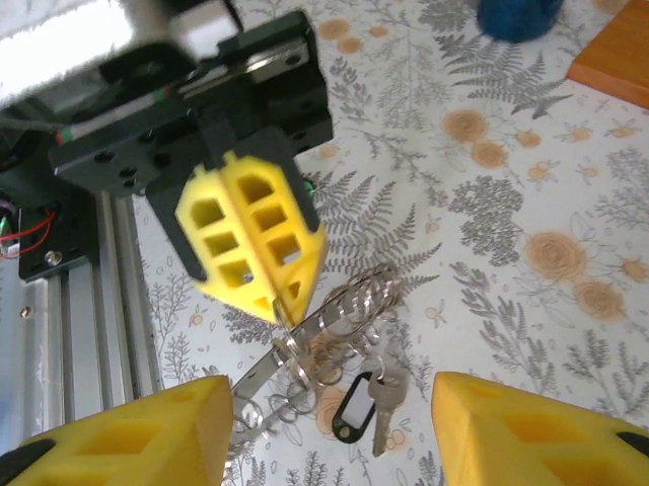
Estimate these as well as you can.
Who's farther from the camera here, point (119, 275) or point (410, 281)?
point (119, 275)
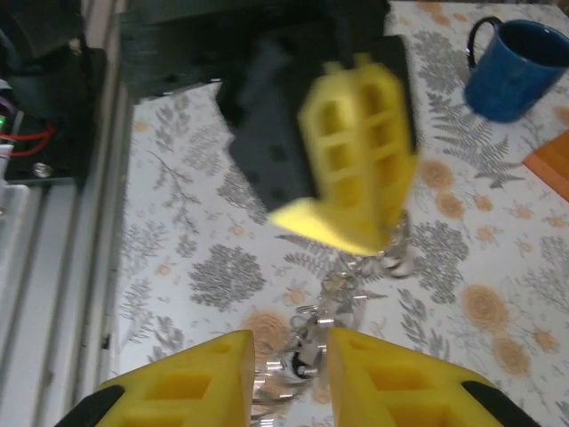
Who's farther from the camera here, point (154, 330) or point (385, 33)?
point (154, 330)
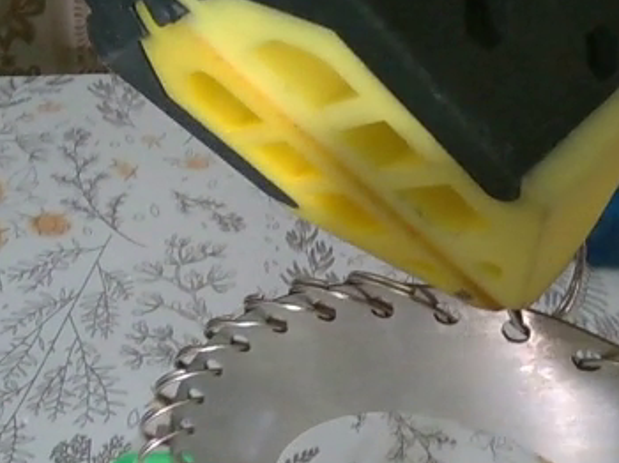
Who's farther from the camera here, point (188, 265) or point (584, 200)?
point (188, 265)
